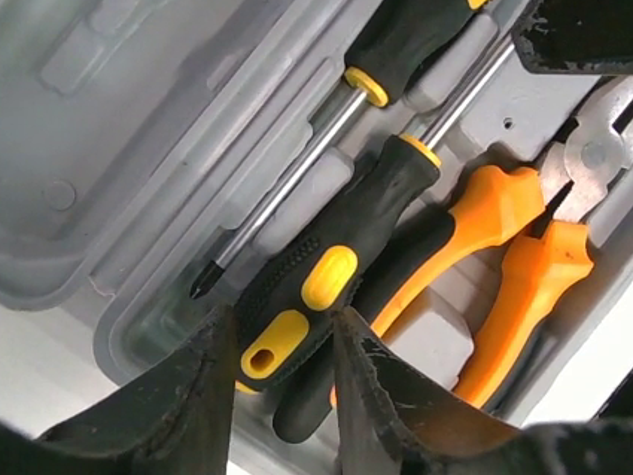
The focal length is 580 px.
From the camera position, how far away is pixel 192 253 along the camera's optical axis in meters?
0.151

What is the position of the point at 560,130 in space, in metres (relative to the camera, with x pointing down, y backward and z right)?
(-0.032, -0.175, 0.072)

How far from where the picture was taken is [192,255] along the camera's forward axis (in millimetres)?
152

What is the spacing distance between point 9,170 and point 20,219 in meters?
0.014

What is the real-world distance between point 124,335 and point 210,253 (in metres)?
0.031

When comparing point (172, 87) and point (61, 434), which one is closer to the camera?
point (61, 434)

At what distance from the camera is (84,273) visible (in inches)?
5.66

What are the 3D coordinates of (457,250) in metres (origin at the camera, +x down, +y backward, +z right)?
(0.004, -0.166, 0.040)

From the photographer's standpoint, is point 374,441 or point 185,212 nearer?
point 374,441

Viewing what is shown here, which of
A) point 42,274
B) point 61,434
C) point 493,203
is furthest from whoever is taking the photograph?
point 493,203

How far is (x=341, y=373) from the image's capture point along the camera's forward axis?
0.121 meters

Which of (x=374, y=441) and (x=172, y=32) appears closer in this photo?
(x=374, y=441)

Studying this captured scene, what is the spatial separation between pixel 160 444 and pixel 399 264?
10.8 centimetres

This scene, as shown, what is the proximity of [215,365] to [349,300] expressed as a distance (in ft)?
0.208

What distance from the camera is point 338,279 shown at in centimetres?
15.4

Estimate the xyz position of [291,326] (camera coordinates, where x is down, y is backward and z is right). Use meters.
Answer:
(0.024, -0.153, -0.007)

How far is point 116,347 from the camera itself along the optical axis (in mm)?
148

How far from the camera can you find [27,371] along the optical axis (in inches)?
6.54

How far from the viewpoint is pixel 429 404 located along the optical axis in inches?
3.35

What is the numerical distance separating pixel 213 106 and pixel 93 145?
0.039 meters

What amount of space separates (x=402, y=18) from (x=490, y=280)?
0.284 feet

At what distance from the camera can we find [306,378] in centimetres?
16.6

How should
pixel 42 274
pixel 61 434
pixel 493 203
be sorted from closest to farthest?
pixel 61 434
pixel 42 274
pixel 493 203
